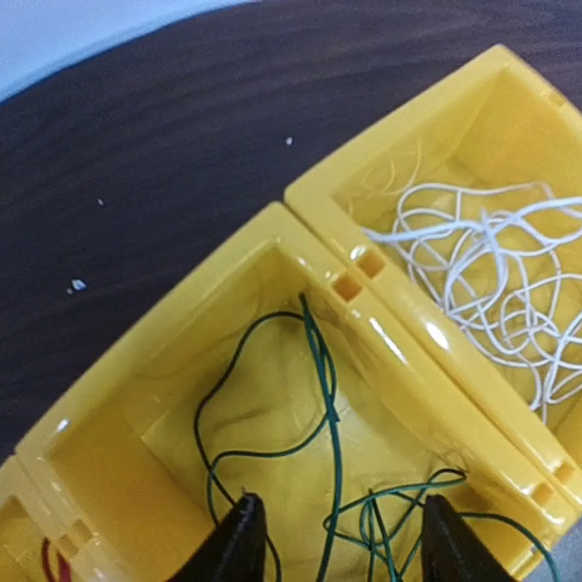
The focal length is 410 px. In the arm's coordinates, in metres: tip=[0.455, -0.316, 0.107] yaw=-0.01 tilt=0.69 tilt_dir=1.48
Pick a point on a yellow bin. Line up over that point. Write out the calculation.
Yellow bin: pixel (491, 126)
Going straight down, the gripper lands at: (329, 467)
Error right in the image ≈ 0.072 m
Error up in the image ≈ 0.150 m
Image right, in the arm's axes = (cos(yaw), sin(yaw)) = (cos(-0.01), sin(-0.01)) = (1.000, -0.010)
Image up, in the arm's axes = (-sin(yaw), cos(yaw)) = (0.010, 1.000)
Move = error right × image right + error up × image up = 0.072 × (1.000, -0.010) + 0.150 × (0.010, 1.000) = (0.073, 0.149) m
Target = tip + move = (0.455, -0.316) + (0.073, 0.149) = (0.528, -0.167) m
Length of the move = √(0.073² + 0.149²) = 0.166 m
Lined up before the move (within 0.02 m)? 0.166 ≥ 0.02, so no
